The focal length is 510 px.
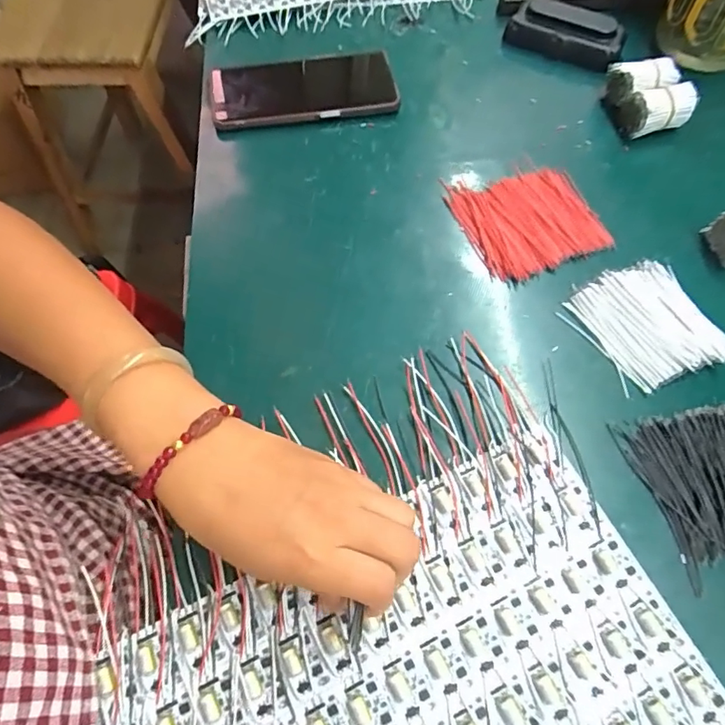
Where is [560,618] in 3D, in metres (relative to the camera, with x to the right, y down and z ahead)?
(0.109, 0.141, 0.278)

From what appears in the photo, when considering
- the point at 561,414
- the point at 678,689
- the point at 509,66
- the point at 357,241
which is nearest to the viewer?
the point at 678,689

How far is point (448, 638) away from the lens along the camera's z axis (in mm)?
275

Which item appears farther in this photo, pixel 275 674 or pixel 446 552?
pixel 446 552

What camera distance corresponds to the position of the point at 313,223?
39.4 centimetres

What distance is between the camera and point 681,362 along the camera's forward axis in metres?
0.335

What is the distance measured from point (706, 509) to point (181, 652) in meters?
0.311

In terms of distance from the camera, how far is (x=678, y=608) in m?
0.282

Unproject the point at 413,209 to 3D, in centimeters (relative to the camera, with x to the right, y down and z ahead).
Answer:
(4.1, -12.1, 40.1)

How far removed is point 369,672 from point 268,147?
388 millimetres

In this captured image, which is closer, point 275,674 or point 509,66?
point 275,674

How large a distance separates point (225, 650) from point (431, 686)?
11.1 cm

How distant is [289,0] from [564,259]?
381 millimetres

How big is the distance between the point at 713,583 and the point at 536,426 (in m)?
0.127

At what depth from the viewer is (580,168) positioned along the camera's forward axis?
41.8 cm

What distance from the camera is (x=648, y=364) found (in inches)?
13.33

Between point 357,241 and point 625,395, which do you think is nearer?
point 625,395

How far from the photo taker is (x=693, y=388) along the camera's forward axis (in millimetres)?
331

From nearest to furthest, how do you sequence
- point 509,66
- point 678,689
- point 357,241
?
point 678,689 → point 357,241 → point 509,66

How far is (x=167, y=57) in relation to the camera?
3.731 feet

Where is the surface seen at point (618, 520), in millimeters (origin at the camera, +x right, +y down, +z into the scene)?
(152, 94, 302)

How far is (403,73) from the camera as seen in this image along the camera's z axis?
463 millimetres

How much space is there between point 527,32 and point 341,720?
0.559 metres
